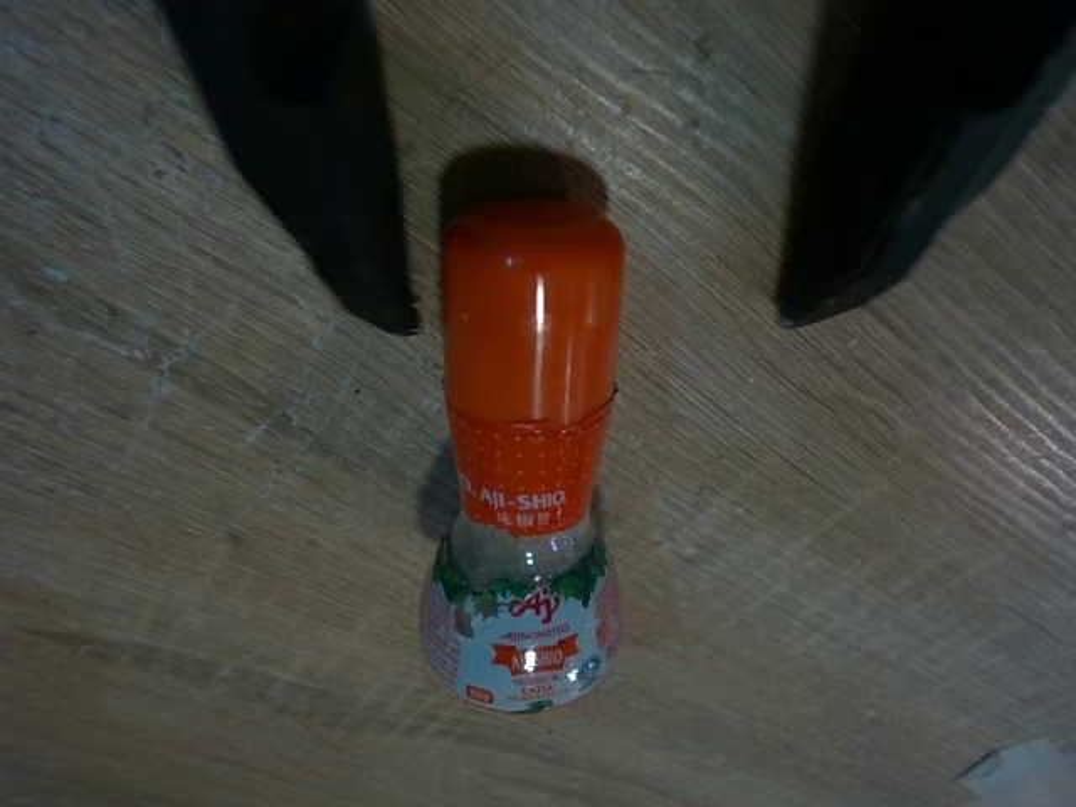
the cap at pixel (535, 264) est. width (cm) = 2.4
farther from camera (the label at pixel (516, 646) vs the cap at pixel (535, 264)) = label
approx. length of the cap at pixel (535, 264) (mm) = 51
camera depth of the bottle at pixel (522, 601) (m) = 0.113
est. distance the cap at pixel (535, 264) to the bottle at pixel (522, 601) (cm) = 5.8
